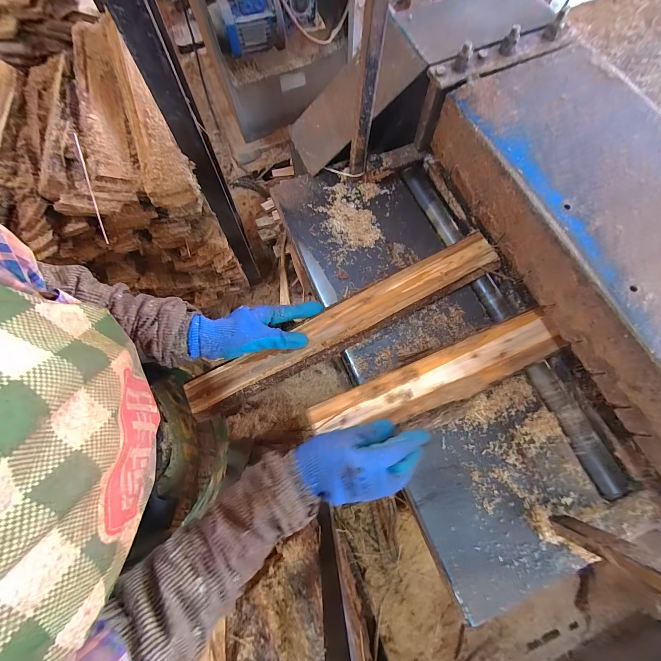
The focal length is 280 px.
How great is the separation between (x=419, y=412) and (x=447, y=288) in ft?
0.62

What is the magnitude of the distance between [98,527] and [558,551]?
0.49m

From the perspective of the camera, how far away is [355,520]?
1117 mm

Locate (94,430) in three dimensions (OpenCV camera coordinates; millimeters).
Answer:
(-168, 71, 202)

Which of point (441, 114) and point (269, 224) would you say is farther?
point (269, 224)

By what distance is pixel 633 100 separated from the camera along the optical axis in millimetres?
376

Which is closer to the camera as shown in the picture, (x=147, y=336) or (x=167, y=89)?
(x=147, y=336)

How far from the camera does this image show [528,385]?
406 mm

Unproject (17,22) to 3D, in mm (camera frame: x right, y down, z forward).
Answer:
(-1749, -1719, 1582)

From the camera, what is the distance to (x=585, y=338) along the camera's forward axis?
0.35 meters

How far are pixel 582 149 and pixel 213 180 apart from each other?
27.67 inches

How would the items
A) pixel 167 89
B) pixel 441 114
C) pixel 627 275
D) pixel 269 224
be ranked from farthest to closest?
1. pixel 269 224
2. pixel 167 89
3. pixel 441 114
4. pixel 627 275

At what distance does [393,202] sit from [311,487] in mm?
463

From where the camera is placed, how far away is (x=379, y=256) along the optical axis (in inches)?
18.58

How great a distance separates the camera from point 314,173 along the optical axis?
525 mm

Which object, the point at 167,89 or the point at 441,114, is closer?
the point at 441,114

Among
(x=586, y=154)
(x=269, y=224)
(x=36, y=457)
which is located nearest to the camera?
(x=36, y=457)

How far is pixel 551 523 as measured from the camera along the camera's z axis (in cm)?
35.5

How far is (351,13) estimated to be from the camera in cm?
102.9

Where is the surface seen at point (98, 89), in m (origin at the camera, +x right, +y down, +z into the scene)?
(-0.542, -0.563, 0.661)

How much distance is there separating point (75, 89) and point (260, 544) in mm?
1007

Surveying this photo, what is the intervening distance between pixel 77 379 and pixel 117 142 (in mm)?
665

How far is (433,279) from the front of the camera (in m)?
0.43
